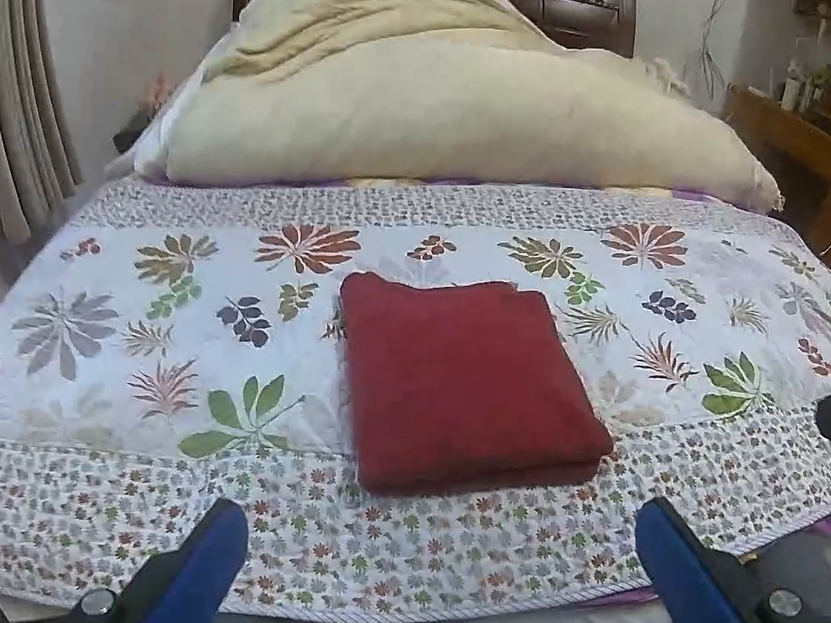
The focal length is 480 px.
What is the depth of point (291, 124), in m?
0.782
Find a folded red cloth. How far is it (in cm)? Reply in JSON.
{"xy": [466, 384], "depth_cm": 44.0}
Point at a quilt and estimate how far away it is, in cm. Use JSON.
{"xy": [91, 407], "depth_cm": 39.8}
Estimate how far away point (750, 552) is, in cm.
38.5
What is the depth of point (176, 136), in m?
0.740
